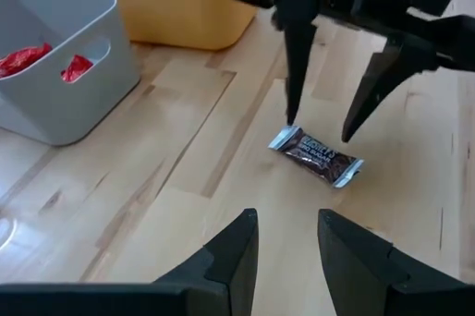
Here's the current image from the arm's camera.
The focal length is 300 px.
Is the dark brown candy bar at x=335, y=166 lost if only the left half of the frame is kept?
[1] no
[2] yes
2
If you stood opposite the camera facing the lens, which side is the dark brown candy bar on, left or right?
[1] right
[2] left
2
